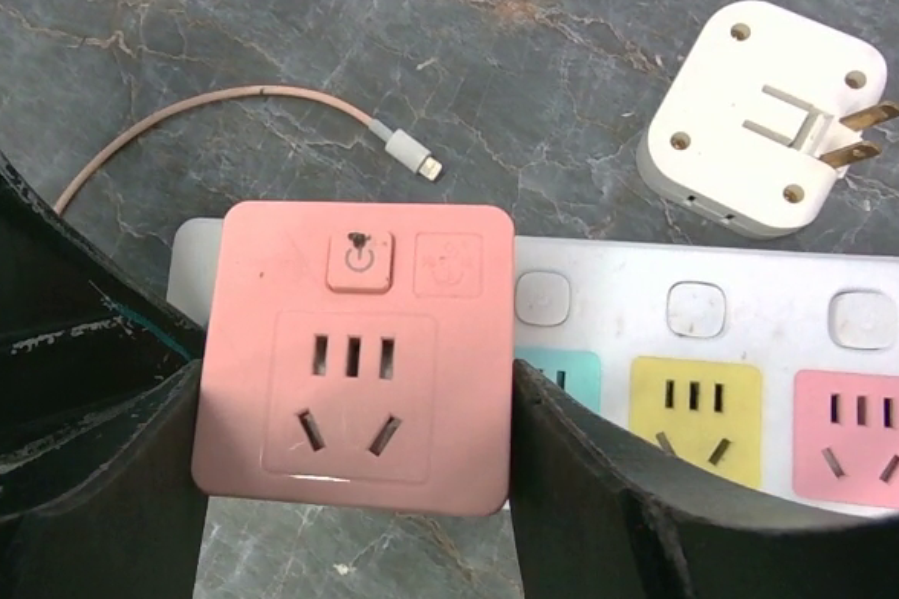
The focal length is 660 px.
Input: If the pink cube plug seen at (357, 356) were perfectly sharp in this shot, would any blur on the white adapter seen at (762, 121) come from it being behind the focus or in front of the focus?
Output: Behind the focus
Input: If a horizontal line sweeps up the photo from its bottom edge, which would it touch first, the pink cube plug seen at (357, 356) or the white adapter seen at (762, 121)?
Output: The pink cube plug
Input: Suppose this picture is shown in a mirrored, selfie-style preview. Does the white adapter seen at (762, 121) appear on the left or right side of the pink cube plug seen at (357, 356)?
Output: Left
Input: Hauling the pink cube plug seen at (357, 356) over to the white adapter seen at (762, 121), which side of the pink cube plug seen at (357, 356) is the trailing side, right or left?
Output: Left
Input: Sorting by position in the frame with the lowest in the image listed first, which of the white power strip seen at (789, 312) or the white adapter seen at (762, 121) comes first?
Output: The white power strip
